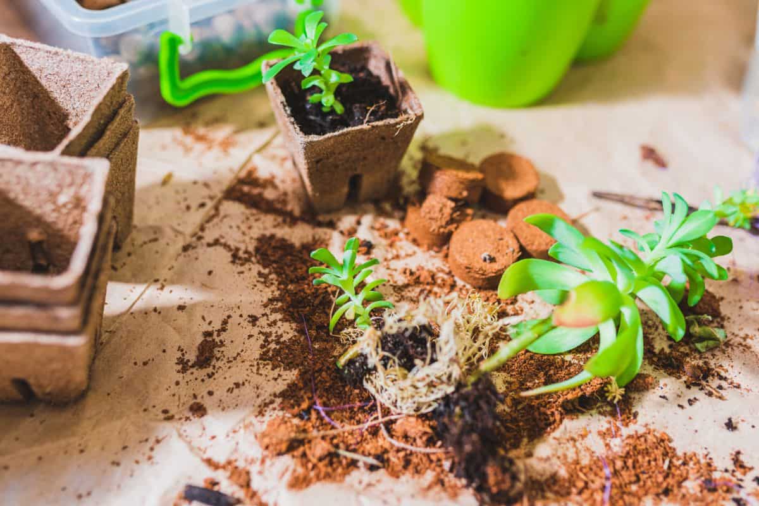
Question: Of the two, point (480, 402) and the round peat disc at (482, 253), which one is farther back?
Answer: round peat disc at (482, 253)

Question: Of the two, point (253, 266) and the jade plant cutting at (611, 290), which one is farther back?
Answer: point (253, 266)

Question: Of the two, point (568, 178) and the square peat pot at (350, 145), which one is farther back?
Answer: point (568, 178)

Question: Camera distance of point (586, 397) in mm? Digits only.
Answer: 411

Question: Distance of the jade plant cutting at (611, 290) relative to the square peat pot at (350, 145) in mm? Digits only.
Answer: 151

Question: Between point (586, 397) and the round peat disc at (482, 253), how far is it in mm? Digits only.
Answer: 90

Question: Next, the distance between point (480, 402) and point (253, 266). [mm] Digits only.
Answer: 146

